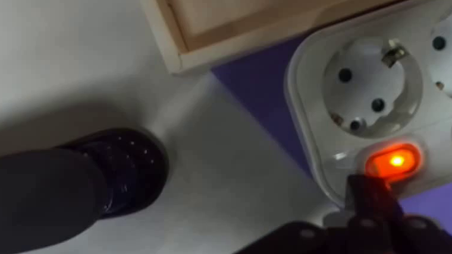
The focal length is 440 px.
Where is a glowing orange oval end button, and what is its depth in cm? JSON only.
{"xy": [396, 159], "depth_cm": 17.1}
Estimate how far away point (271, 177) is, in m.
0.209
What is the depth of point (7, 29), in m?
0.193
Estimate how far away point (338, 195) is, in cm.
17.5
